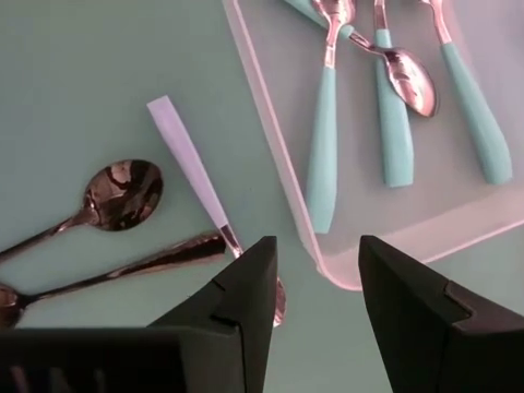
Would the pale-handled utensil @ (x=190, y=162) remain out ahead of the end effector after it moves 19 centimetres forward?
no
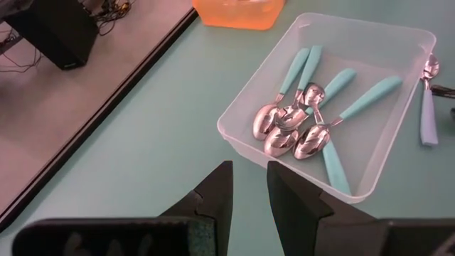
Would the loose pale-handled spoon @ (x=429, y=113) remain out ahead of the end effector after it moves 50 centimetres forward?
no
